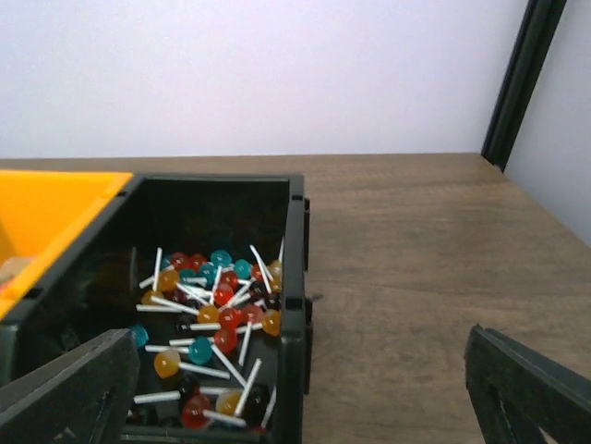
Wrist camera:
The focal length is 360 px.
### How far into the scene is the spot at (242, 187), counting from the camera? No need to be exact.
10 in

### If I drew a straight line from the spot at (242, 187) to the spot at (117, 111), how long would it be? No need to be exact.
13 in

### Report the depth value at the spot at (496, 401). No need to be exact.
3 in

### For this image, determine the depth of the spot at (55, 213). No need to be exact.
10 in

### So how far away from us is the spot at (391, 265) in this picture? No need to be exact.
12 in

